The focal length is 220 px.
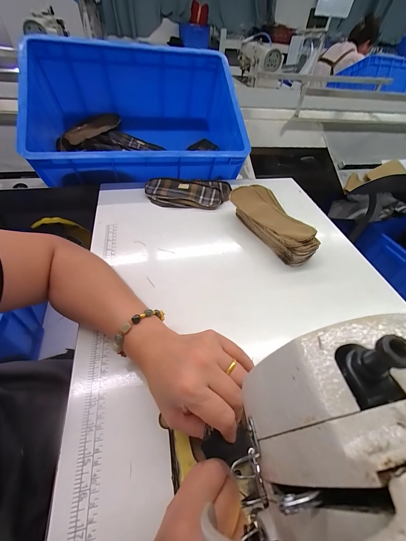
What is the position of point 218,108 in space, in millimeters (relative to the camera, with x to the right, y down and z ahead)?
(49, -508, 714)

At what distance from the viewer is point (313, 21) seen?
1.36m

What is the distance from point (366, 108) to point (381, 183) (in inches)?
16.57

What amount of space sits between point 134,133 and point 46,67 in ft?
0.83

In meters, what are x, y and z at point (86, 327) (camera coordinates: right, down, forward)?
(-0.160, 0.080, 0.300)

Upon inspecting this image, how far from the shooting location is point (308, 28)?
1.41m

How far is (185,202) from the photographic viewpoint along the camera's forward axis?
1.698ft

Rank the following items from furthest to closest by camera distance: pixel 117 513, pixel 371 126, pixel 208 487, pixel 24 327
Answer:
pixel 371 126 > pixel 24 327 > pixel 117 513 > pixel 208 487

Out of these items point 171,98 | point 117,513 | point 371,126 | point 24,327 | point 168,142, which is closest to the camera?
point 117,513

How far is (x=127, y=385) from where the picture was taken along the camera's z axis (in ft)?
0.88

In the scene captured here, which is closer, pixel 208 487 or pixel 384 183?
pixel 208 487

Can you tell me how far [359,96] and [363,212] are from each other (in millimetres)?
482

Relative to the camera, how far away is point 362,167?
880 mm

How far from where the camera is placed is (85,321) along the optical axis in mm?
290

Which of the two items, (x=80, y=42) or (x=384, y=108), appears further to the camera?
(x=384, y=108)

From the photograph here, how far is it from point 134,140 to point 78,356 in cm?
67.1

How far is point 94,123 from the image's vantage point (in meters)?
0.71

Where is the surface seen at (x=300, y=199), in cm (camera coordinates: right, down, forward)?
(25.5, -18.3, 58.4)

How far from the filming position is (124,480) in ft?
0.69

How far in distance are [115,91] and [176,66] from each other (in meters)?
0.20

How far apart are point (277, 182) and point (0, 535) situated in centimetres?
81.2

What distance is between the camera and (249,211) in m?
0.46

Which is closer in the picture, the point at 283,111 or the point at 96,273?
the point at 96,273
